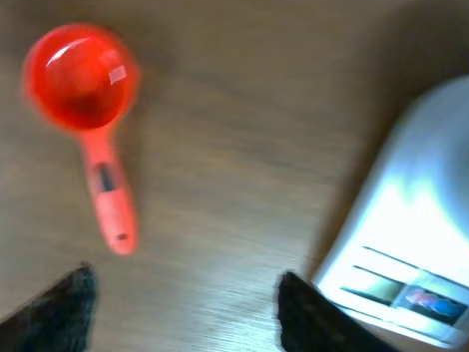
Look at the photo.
To slip past the scoop @ (x=82, y=73) without contact, should the gripper travel along the left or right part of the frame?
Answer:
Right.
If the image centre were the origin and the x-axis pointed right, would the scoop @ (x=82, y=73)'s x value be negative or positive?
Answer:
Negative.
